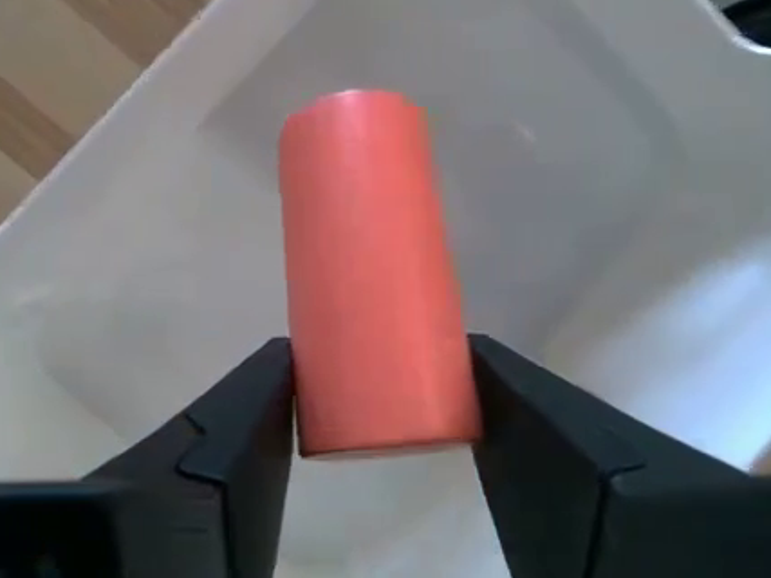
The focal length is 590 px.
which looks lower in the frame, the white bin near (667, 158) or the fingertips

In the frame, the fingertips appear lower than the white bin near (667, 158).

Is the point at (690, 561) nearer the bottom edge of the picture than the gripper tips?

Yes.

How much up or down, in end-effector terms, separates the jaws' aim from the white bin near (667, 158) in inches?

0.8 inches up in the tool frame.

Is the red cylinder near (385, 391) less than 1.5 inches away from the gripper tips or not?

yes

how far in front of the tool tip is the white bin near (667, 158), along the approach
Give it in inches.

That'd be 3.4 inches.

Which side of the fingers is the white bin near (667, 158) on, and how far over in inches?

My estimate is 3.8 inches to the right.

